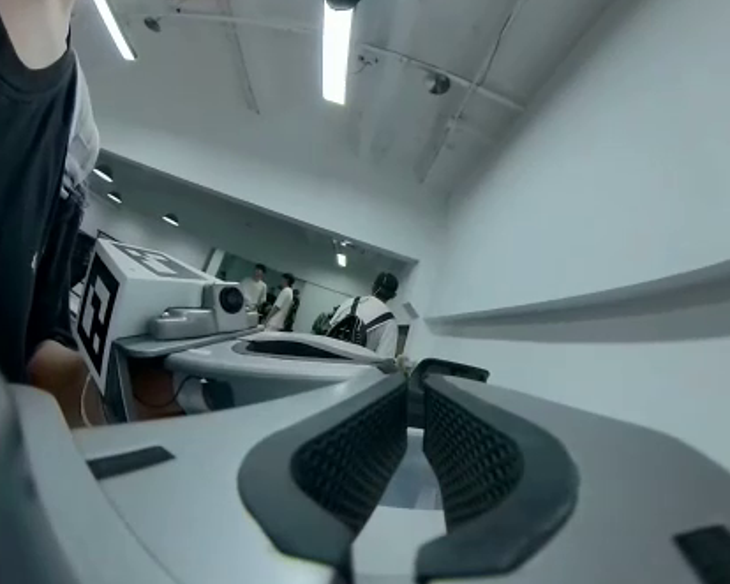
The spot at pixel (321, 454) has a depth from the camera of 7.1 cm.
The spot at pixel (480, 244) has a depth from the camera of 184.1 cm.
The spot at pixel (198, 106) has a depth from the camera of 304.5 cm.
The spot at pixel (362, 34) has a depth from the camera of 150.8 cm.
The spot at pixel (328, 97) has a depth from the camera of 186.0 cm.
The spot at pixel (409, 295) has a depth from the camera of 310.3 cm.
